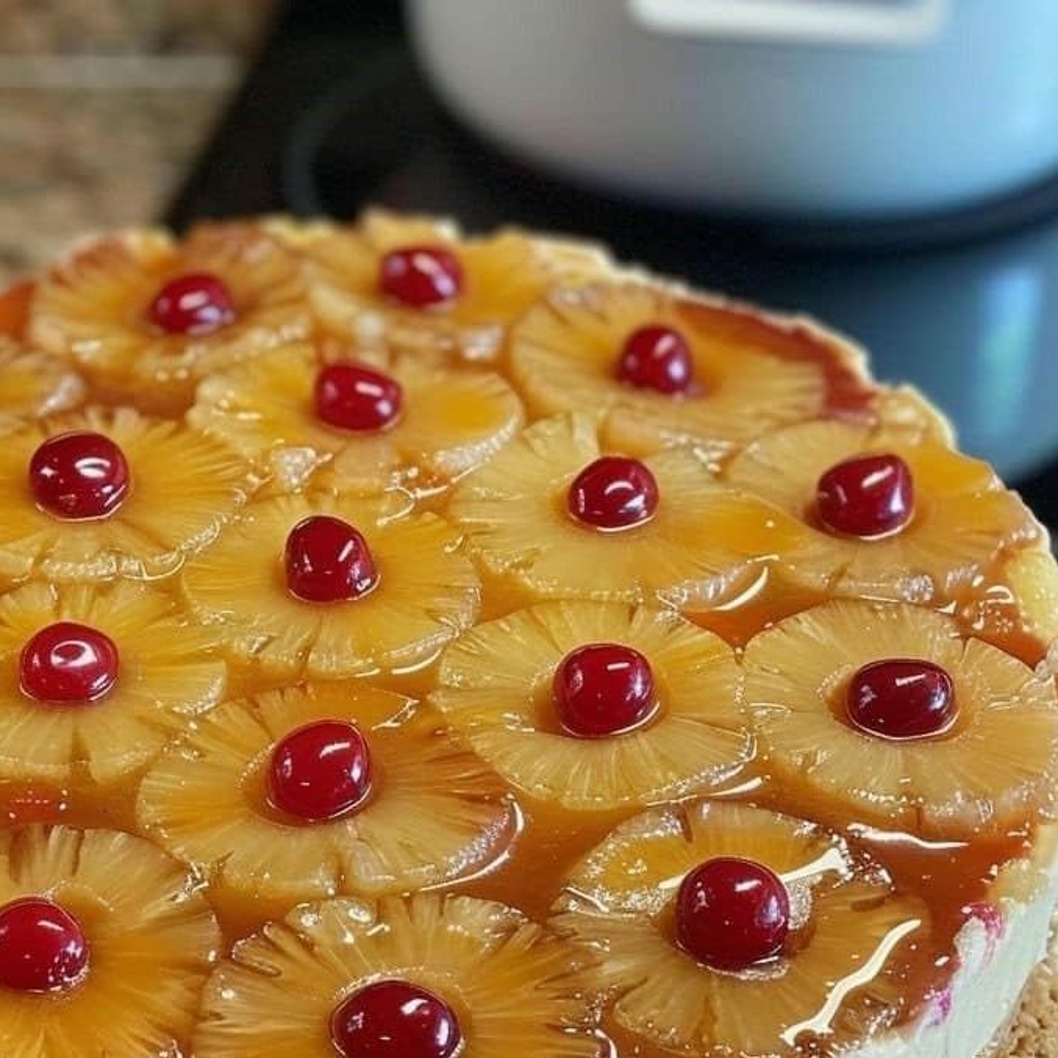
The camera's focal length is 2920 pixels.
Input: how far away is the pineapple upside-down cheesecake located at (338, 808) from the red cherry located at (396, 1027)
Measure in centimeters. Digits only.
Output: 6.0
